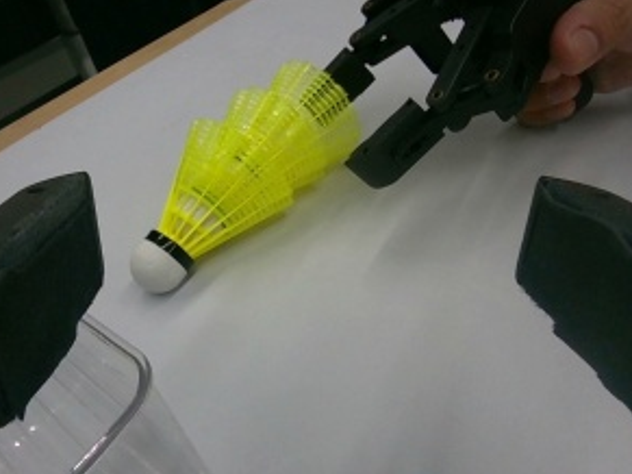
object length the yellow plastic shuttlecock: 12 cm.
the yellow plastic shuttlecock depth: 23 cm.
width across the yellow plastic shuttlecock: 6 cm.
